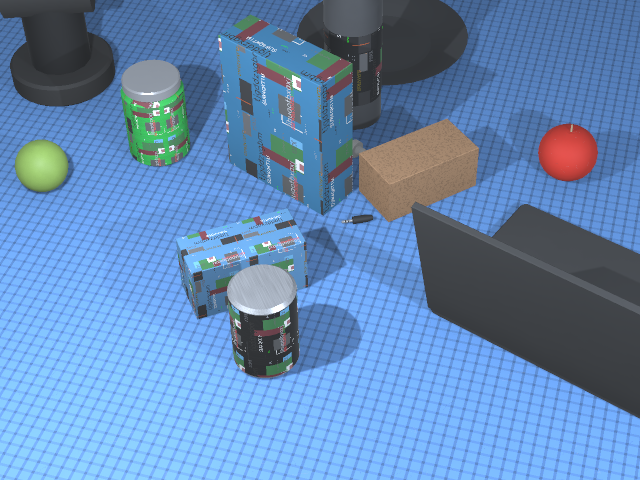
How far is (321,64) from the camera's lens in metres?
1.45

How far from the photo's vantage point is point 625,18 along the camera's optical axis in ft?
6.08

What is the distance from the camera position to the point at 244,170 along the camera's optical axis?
1.62 m

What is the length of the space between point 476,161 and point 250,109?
290 mm

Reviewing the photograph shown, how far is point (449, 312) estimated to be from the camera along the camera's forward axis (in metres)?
1.40

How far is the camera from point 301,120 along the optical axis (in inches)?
58.05

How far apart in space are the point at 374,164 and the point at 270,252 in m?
0.20

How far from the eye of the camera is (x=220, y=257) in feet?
4.58

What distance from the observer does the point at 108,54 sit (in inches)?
68.97

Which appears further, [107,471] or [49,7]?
[49,7]

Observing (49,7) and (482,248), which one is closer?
(482,248)

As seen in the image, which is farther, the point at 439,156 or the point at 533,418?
the point at 439,156

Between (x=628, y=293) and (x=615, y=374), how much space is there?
0.18 m

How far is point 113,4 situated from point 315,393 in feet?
2.71

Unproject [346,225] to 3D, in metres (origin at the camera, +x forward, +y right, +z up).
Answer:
(1.542, 0.033, 0.018)

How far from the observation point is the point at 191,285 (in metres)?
1.40

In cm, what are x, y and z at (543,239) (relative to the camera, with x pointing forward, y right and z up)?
(150.0, 26.9, 0.1)
